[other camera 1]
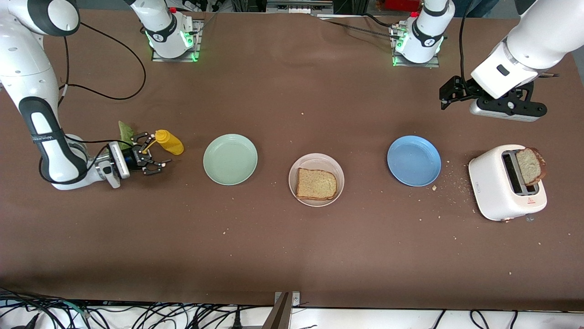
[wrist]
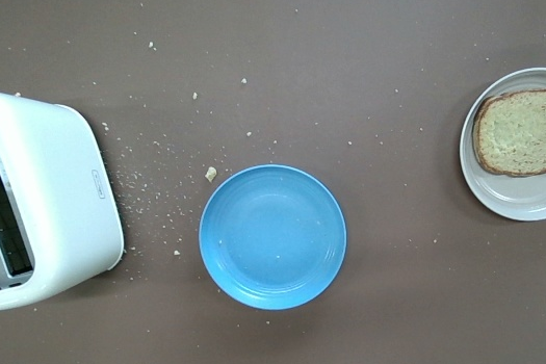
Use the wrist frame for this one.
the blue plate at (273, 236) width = 199 mm.
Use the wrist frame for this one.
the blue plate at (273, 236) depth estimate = 561 mm.
